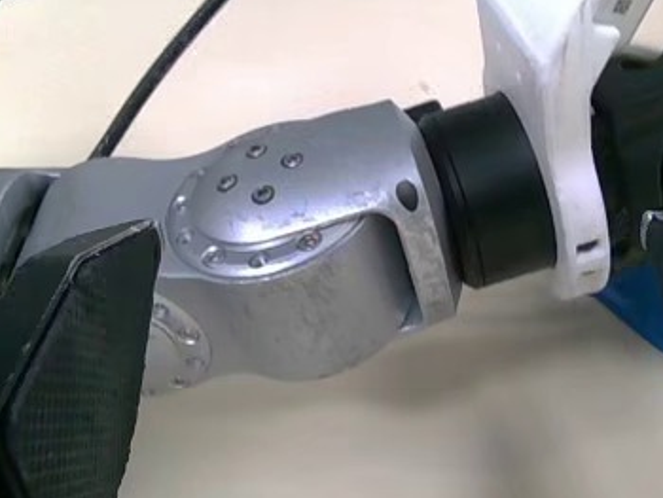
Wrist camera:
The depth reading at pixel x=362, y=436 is twenty-three centimetres.
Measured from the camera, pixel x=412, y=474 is twenty-two centimetres away.
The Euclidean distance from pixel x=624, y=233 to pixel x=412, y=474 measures ten centimetres.
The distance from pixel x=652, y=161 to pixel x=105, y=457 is thirteen centimetres.
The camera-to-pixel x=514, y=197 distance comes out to sixteen centimetres.
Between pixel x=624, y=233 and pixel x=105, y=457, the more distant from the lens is pixel x=624, y=233.
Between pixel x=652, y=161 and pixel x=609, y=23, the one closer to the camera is pixel x=609, y=23.
